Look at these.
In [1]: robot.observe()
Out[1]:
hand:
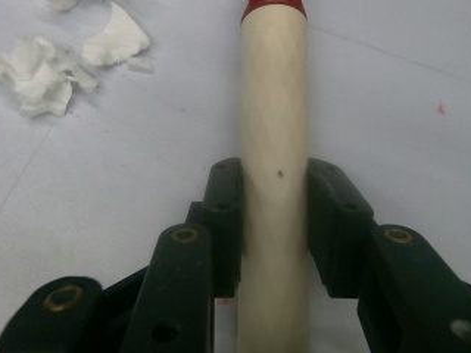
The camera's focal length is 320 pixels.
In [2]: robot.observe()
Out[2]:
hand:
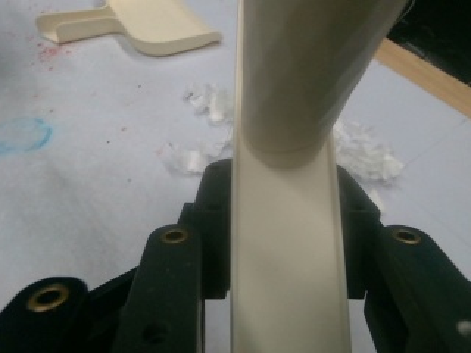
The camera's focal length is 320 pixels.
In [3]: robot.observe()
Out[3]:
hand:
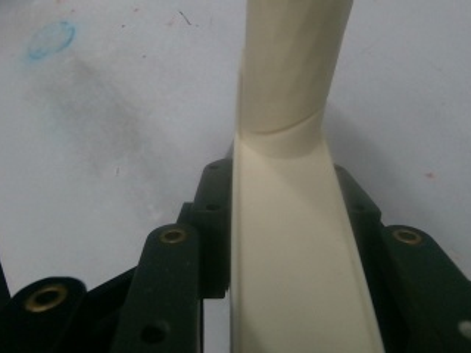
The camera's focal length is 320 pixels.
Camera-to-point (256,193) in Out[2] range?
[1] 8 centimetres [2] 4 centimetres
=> [1] 8 centimetres
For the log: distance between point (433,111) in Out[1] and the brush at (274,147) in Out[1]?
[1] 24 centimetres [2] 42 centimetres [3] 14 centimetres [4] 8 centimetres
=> [4] 8 centimetres
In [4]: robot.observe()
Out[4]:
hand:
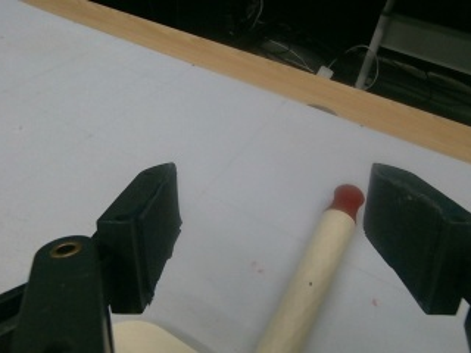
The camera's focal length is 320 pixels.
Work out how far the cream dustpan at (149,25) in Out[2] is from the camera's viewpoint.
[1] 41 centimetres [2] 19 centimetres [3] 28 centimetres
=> [1] 41 centimetres
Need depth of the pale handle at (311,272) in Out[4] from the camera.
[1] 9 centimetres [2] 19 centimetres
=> [2] 19 centimetres
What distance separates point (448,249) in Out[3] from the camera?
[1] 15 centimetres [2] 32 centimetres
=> [1] 15 centimetres
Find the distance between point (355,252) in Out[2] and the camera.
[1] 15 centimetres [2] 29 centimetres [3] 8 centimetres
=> [3] 8 centimetres
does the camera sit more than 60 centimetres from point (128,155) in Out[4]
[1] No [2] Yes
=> [1] No
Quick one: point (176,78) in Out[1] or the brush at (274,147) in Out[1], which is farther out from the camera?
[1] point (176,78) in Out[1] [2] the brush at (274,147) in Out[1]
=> [1] point (176,78) in Out[1]
